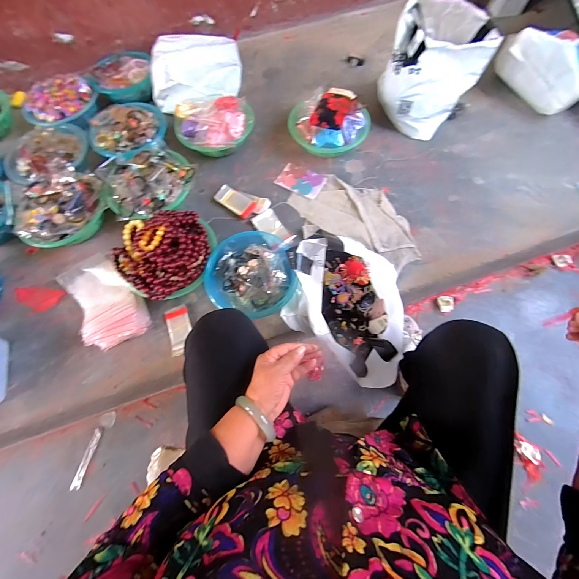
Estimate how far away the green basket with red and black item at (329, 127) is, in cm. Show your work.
Edges: (287, 123), (371, 123)
True size: about 25.4 cm
Apparent size = 371 - 287 = 84 px
Focal length: about 280 px
Distance = focal length * true size / apparent size = 280 * 25.4 / 84 = 84.7 cm
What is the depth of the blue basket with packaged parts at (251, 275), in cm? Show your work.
Edges: (203, 283), (299, 283)
True size: about 24.2 cm
Apparent size = 299 - 203 = 96 px
Distance = focal length * true size / apparent size = 280 * 24.2 / 96 = 70.6 cm
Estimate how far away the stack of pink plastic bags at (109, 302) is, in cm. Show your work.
Edges: (86, 259), (122, 342)
True size: about 23.0 cm
Apparent size = sqrt((122 - 86)^2 + (342 - 259)^2) = 90 px
Distance = focal length * true size / apparent size = 280 * 23.0 / 90 = 71.6 cm
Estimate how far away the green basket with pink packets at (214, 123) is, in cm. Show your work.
Edges: (174, 125), (254, 125)
True size: about 25.2 cm
Apparent size = 254 - 174 = 80 px
Distance = focal length * true size / apparent size = 280 * 25.2 / 80 = 88.2 cm
